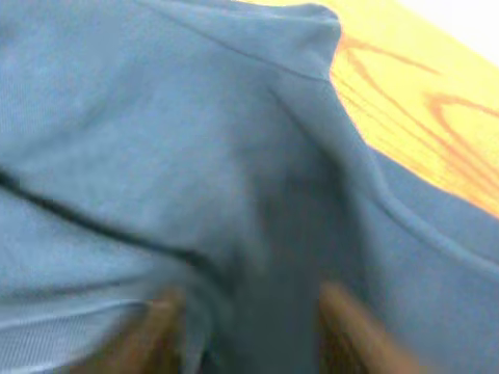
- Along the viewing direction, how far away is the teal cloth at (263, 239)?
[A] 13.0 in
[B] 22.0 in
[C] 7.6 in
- C
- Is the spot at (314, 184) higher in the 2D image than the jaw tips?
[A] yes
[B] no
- A
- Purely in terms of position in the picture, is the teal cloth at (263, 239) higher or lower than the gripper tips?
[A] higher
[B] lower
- A
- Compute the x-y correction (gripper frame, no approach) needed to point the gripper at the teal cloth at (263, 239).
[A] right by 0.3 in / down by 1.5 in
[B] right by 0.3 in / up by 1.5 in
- A
